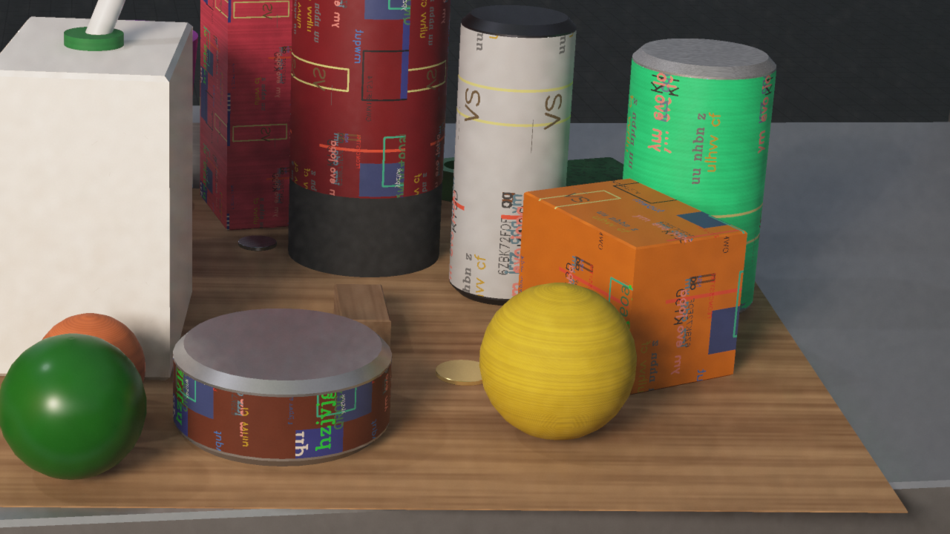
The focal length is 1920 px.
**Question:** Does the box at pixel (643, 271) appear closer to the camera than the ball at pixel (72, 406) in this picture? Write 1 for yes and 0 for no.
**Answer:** 0

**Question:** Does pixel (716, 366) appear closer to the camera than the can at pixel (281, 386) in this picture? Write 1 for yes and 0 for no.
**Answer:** 0

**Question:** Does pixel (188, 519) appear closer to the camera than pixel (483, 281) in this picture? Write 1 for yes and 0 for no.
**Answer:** 1

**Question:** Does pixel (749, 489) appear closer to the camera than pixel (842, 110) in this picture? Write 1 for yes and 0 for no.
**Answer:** 1

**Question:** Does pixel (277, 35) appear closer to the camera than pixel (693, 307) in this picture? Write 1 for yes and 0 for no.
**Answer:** 0

